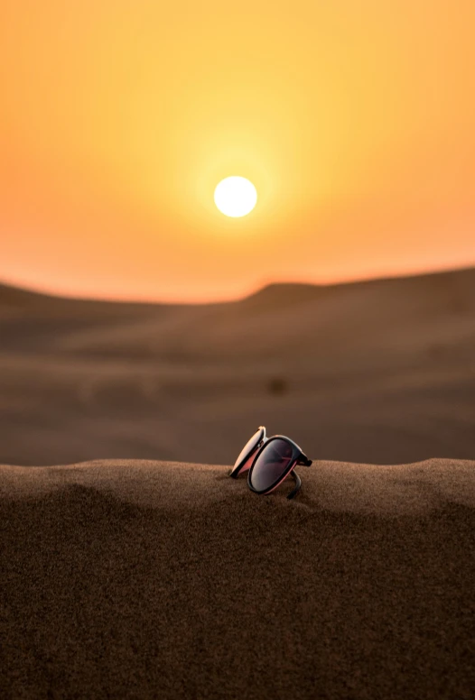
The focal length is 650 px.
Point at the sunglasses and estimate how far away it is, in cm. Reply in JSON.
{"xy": [269, 462], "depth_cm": 73.5}
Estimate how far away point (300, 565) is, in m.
0.62
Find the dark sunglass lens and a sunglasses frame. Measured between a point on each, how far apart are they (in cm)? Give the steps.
Dark sunglass lens: pixel (271, 465), depth ≈ 73.2 cm
Sunglasses frame: pixel (293, 463), depth ≈ 71.6 cm
Difference across the image ≈ 2.4 cm
Depth difference = 73.2 - 71.6 = 1.6 cm
Straight-line distance = √(difference across the image² + depth difference²) = √(2.4² + 1.6²) = 2.9 cm
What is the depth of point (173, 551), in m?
0.65
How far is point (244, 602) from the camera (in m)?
0.59
